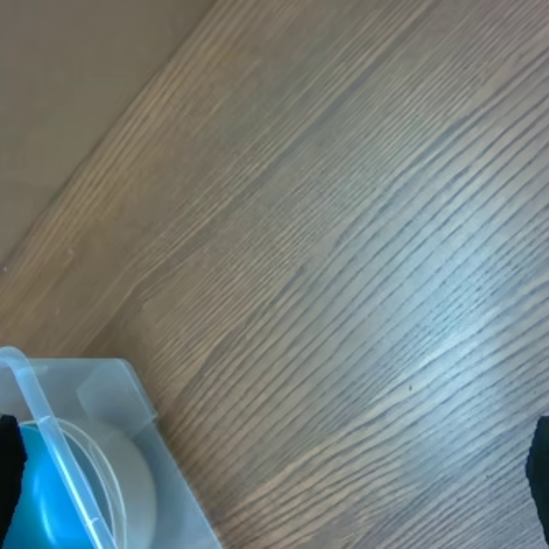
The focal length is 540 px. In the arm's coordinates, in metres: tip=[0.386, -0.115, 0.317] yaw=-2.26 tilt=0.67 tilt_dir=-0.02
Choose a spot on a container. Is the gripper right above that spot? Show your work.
Container: pixel (78, 395)
Going straight down, the gripper lands at: (465, 332)
Error right in the picture ≈ -0.333 m
Error up in the picture ≈ -0.069 m
Picture right, in the arm's axes = (cos(yaw), sin(yaw)) = (cos(-2.26), sin(-2.26)) = (-0.636, -0.772)
Picture up, in the arm's axes = (-sin(yaw), cos(yaw)) = (0.772, -0.636)
Move = error right * picture right + error up * picture up = -0.333 * (-0.636, -0.772) + (-0.069) * (0.772, -0.636) = (0.159, 0.301) m
Goal = tip + move = (0.386, -0.115) + (0.159, 0.301) = (0.545, 0.186) m
Distance to move = sqrt(0.159^2 + 0.301^2) = 0.340 m
Lined up (within 0.02 m)? 0.340 >= 0.02, so no
